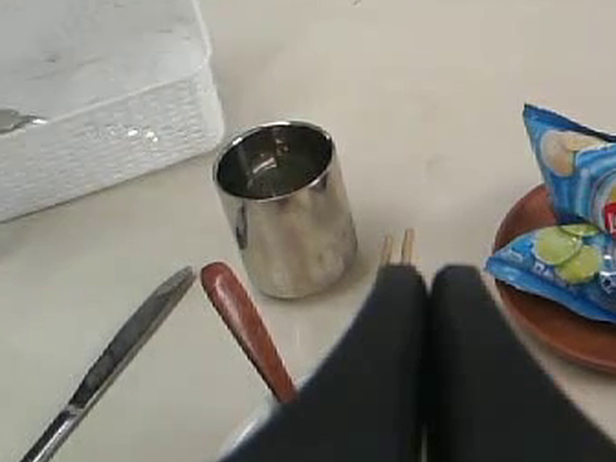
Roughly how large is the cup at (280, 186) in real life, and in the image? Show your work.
Physical size ≈ 9.8 cm
Opposite edges: (263, 124), (311, 292)
Apparent size = √((311 - 263)² + (292 - 124)²) = 175 px
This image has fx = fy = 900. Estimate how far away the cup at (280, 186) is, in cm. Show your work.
Depth = focal length · physical size / apparent size = 900 · 9.8 / 175 = 50.4 cm
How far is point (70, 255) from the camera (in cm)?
56.4
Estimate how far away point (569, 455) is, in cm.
7.3
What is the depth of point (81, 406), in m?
0.47
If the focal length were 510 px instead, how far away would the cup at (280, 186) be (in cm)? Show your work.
Depth = focal length · physical size / apparent size = 510 · 9.8 / 175 = 28.6 cm
